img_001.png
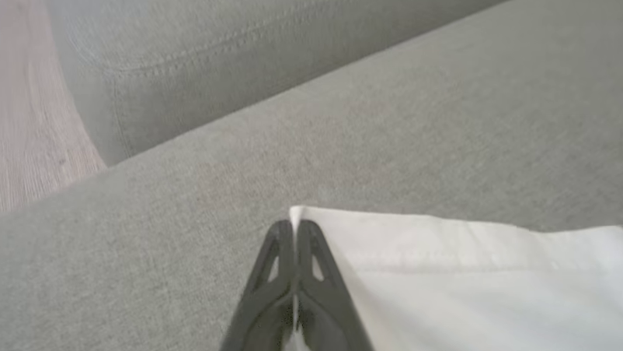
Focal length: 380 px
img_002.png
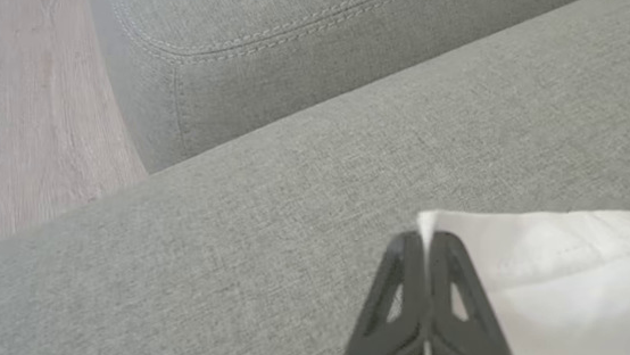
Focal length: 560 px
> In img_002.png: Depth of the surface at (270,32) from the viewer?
The surface at (270,32) has a depth from the camera of 359 mm.
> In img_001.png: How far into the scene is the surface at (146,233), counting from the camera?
In camera coordinates, the surface at (146,233) has a depth of 174 mm.
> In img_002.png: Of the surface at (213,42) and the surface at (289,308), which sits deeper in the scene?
Comparing the surface at (213,42) with the surface at (289,308), the object at greater depth is the surface at (213,42).
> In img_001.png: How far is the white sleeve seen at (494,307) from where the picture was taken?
Looking through the camera, the white sleeve seen at (494,307) is about 141 mm away.
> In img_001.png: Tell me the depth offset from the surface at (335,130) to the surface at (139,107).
Compared with the surface at (335,130), the surface at (139,107) is farther from the lens by 105 mm.
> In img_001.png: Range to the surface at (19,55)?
The distance between the camera and the surface at (19,55) comes out to 841 mm.
